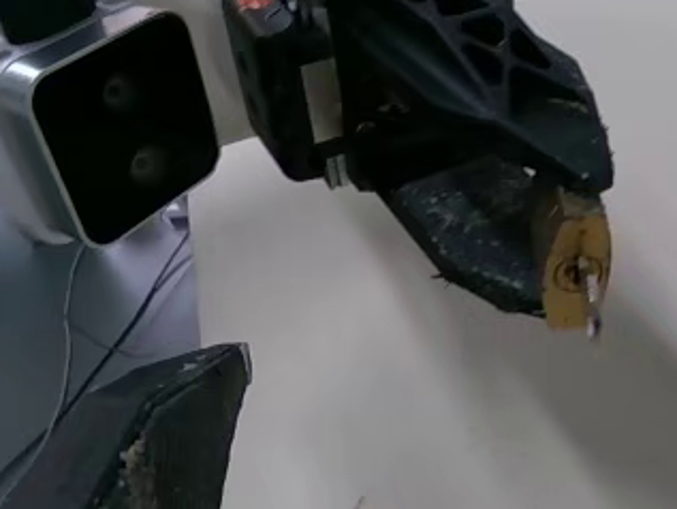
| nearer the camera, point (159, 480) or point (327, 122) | Point (159, 480). |
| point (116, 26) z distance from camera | 170 mm. |
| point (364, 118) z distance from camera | 174 mm. |
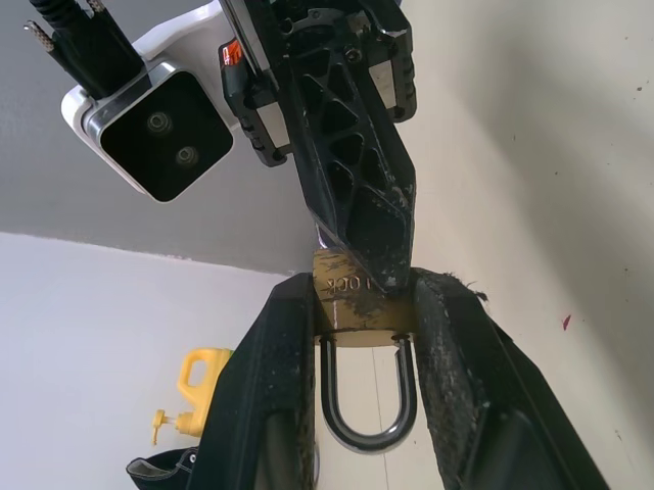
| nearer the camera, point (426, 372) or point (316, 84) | Point (426, 372). |
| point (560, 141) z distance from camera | 181 mm. |
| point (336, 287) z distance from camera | 92 mm. |
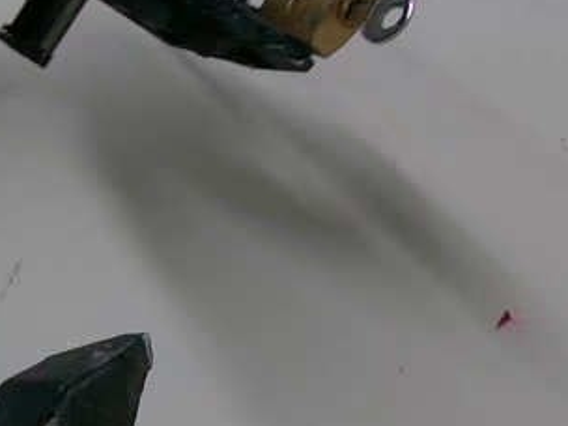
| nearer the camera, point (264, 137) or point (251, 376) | Point (251, 376). |
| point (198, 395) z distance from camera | 189 mm. |
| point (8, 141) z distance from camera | 269 mm. |
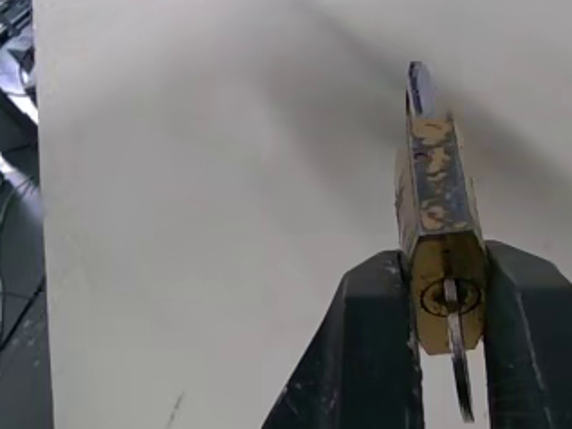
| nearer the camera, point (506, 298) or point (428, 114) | Point (506, 298). |
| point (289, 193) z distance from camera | 268 mm. |
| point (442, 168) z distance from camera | 96 mm. |
